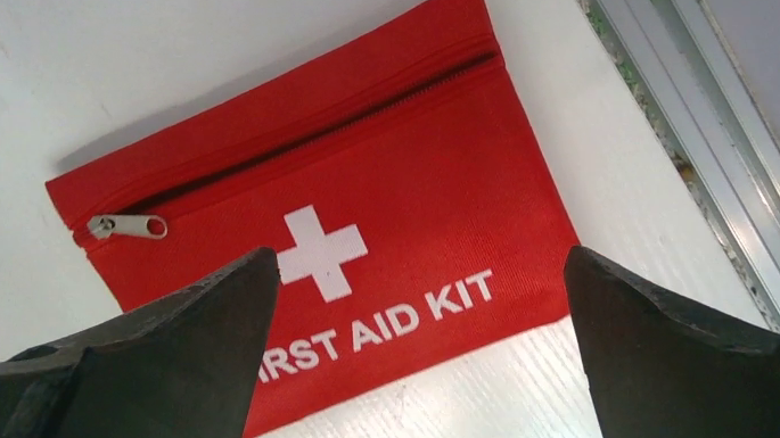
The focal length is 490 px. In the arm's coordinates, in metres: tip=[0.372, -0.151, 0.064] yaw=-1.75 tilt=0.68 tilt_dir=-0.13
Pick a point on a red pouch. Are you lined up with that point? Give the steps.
Red pouch: pixel (363, 167)
Where the gripper would land, going straight down: (423, 229)
Gap right in the image ≈ -0.021 m
Gap up in the image ≈ 0.023 m
Image right, in the arm's axes = (cos(yaw), sin(yaw)) = (cos(-1.75), sin(-1.75)) = (-0.178, -0.984)
Image up, in the arm's axes = (-sin(yaw), cos(yaw)) = (0.984, -0.178)
Move = gap right · image right + gap up · image up = -0.021 · (-0.178, -0.984) + 0.023 · (0.984, -0.178) = (0.026, 0.017) m
Target = tip + move = (0.372, -0.151) + (0.026, 0.017) = (0.398, -0.134) m
Length of the move = √(0.026² + 0.017²) = 0.031 m
Lined up (within 0.02 m)? 0.031 ≥ 0.02, so no
